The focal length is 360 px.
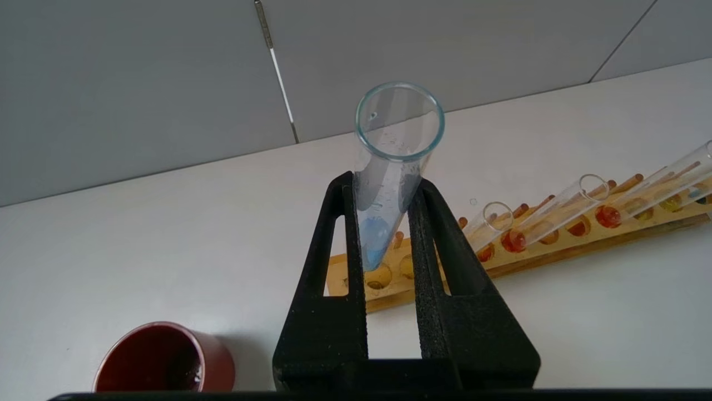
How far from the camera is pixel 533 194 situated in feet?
1.375

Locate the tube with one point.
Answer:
[384,190]

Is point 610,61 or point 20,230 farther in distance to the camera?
point 610,61

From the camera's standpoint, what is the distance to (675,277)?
14.65 inches

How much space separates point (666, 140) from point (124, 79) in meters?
0.612

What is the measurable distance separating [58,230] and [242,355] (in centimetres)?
27.4

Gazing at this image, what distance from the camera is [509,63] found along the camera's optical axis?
0.417 metres

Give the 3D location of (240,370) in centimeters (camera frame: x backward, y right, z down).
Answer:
(-34.6, -10.9, 16.7)

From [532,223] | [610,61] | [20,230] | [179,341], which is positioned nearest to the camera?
[532,223]

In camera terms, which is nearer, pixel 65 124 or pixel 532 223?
pixel 532 223

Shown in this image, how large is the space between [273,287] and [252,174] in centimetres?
14.5

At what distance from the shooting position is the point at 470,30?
358 millimetres

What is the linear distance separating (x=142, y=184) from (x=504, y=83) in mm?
471

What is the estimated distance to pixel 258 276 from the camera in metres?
0.387

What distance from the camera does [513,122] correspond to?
1.530 feet

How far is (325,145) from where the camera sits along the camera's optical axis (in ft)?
1.508

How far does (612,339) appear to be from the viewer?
348mm

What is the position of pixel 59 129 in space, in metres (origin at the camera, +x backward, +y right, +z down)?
(-0.347, -0.287, -0.067)
